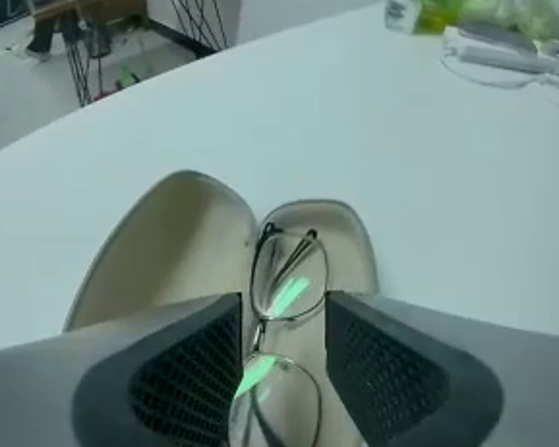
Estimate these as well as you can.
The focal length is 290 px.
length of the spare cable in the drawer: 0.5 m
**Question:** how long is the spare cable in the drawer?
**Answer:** 0.5 m

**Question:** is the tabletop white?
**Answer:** Yes, the tabletop is white.

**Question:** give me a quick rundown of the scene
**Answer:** A pair of thin dark-framed glasses sits in an open case with a pale interior, on a white table. Two dark gripper fingers with textured pads come in from the bottom. Some clutter, including a white item with a cable, is near the top right.

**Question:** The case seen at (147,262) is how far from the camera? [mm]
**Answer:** 171 millimetres

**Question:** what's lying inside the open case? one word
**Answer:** Glasses

